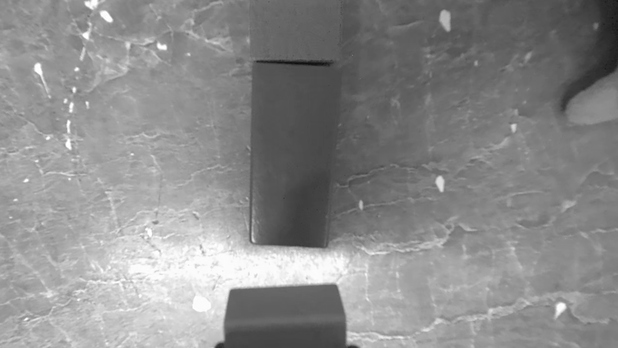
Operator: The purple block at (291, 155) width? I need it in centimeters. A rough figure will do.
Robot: About 3 centimetres.
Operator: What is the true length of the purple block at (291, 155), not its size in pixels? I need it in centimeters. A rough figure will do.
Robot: About 6 centimetres.
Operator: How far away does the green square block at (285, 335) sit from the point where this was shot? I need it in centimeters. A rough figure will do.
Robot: About 8 centimetres.
